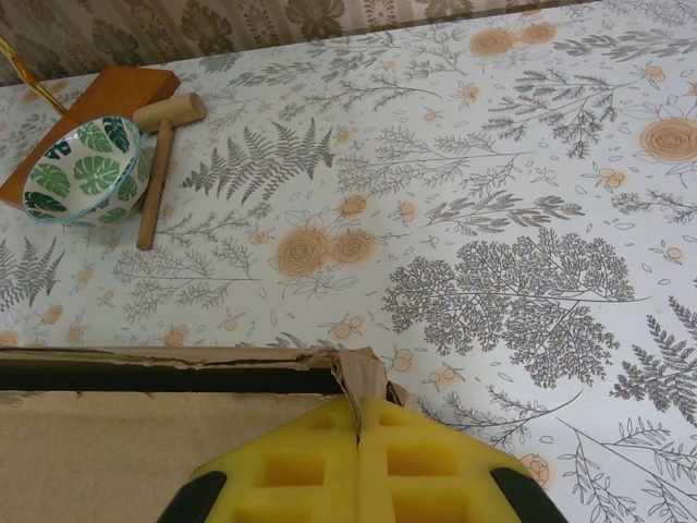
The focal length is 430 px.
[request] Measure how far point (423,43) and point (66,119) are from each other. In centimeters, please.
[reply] 42.0 cm
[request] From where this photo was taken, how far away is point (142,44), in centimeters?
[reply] 54.4 cm
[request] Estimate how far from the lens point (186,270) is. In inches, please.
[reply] 14.3 in
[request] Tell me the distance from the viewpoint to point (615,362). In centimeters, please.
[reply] 24.2 cm
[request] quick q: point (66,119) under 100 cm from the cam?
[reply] yes
